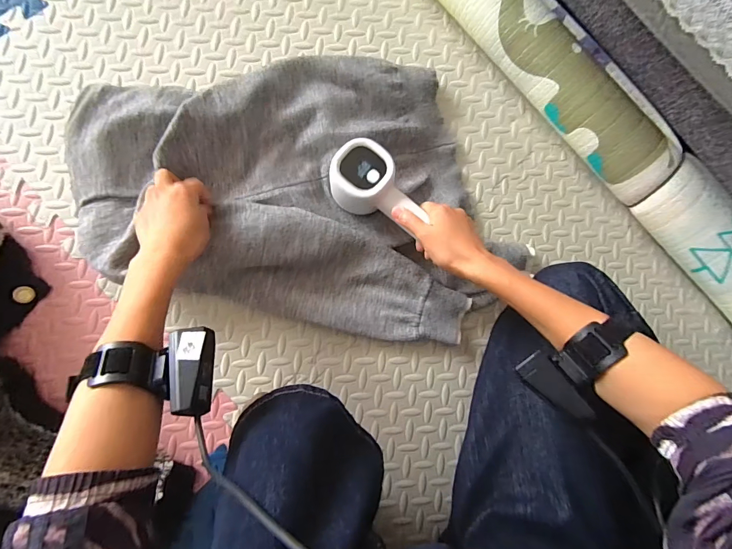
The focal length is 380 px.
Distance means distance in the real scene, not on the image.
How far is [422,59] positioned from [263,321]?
1.415ft

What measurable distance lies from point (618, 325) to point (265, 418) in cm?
31.5

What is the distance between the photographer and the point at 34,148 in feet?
1.542

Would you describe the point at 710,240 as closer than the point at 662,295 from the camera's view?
Yes

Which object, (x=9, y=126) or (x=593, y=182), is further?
(x=593, y=182)

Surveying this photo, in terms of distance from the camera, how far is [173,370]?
12.25 inches

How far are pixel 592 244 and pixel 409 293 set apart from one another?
11.43 inches

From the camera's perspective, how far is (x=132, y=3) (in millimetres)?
500

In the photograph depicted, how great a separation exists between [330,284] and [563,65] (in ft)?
1.369

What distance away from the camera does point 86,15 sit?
1.610ft

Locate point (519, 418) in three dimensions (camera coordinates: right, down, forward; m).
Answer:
(0.174, 0.162, 0.431)

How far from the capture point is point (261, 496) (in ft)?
0.763

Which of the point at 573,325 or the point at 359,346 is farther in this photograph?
the point at 359,346

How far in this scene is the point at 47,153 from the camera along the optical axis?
1.549 ft

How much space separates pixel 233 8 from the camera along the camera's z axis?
0.517m

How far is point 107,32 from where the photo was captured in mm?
493

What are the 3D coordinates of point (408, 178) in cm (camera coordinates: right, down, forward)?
(5.8, -13.2, 52.5)

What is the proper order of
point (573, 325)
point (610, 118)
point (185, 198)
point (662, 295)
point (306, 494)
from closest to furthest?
point (306, 494) → point (573, 325) → point (185, 198) → point (610, 118) → point (662, 295)

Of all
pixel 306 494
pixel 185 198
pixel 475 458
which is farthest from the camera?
pixel 475 458

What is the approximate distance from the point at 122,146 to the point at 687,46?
0.638 metres

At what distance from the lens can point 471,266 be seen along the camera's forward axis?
39.5 cm

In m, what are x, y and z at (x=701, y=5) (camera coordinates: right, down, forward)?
(0.324, -0.260, 0.368)

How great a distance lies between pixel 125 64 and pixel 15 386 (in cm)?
40.9
